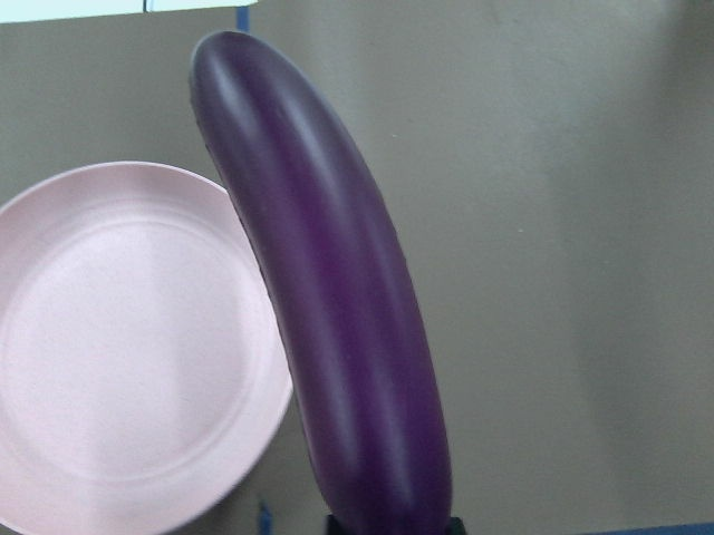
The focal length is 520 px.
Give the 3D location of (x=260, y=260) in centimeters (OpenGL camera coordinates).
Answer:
(-2.4, 0.3, -13.1)

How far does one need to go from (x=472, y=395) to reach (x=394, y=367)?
225 millimetres

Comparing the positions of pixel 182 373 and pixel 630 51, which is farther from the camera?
pixel 630 51

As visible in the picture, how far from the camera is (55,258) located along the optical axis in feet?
1.143

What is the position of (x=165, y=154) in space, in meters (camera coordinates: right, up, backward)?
(-0.139, 0.085, -0.377)

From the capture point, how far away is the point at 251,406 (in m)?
0.313

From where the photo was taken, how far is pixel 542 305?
342 millimetres

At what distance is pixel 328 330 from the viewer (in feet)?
0.387

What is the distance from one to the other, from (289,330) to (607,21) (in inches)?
16.43

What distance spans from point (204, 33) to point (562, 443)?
39.3 centimetres

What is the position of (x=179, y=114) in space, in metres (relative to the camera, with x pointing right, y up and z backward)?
(-0.133, 0.117, -0.388)

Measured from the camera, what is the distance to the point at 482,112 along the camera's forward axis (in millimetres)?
386

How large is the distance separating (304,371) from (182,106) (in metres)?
0.327

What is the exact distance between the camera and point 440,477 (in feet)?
0.384

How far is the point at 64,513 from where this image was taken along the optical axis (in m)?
0.297

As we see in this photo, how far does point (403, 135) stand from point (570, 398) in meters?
0.212

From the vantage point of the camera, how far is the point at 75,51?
0.405 metres

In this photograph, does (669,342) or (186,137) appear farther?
(186,137)

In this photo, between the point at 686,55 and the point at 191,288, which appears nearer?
the point at 191,288

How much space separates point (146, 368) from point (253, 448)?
0.293 ft

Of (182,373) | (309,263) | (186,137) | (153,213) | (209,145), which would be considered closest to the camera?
(309,263)

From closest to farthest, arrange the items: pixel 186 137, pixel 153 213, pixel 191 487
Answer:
pixel 191 487 → pixel 153 213 → pixel 186 137

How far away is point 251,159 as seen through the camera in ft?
0.421
